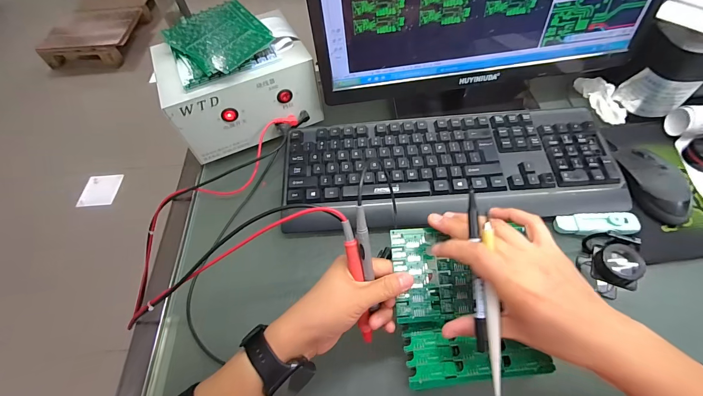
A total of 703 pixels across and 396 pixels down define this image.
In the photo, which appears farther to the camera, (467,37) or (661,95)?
(467,37)

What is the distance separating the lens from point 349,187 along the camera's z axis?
41.7 centimetres

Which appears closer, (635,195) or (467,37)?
(635,195)

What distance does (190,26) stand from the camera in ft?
1.481

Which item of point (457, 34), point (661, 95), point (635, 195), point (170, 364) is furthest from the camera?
point (457, 34)

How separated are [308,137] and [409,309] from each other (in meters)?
0.282

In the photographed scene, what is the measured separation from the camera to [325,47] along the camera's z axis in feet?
1.339

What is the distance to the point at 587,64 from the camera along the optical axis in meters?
0.597

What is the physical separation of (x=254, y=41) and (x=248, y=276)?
30.4 centimetres

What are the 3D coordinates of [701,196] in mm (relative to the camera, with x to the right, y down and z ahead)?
(444, -2, 405)

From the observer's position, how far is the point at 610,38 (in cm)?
43.5

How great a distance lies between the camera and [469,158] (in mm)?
427

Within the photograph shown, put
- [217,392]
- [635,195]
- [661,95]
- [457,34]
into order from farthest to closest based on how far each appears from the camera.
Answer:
[457,34], [661,95], [635,195], [217,392]

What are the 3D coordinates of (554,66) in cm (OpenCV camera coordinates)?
(38.3, -24.7, 60.0)

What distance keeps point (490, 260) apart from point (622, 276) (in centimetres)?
17.8

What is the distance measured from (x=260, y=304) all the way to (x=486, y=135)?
375 millimetres

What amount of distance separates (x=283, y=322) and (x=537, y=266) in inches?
8.52

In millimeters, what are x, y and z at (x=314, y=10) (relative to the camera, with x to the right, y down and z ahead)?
(-43, -221, 376)

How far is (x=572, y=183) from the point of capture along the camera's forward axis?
0.402 metres

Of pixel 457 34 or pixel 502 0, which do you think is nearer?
pixel 502 0

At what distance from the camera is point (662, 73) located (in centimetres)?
43.3

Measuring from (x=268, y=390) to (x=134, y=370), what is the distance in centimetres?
19.2

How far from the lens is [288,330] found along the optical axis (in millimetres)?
277
